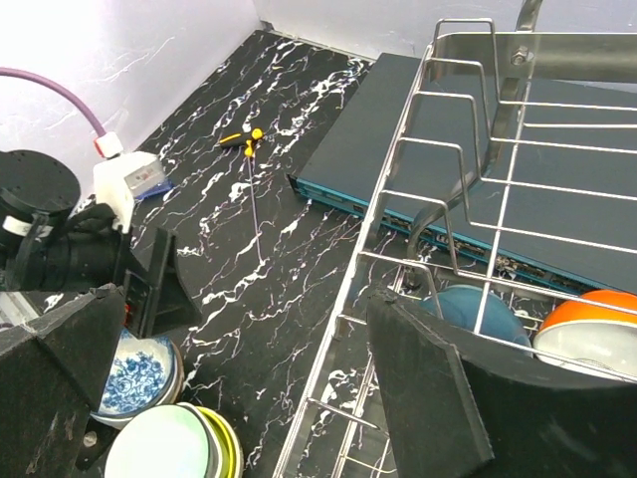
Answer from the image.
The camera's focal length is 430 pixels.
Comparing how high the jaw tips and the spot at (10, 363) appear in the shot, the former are higher.
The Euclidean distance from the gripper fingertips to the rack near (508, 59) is 21.0 cm.
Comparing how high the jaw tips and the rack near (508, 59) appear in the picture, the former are lower.
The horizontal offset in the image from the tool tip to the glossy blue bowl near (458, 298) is 19.1 cm right.
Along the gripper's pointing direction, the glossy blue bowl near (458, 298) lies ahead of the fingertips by 13.4 cm.
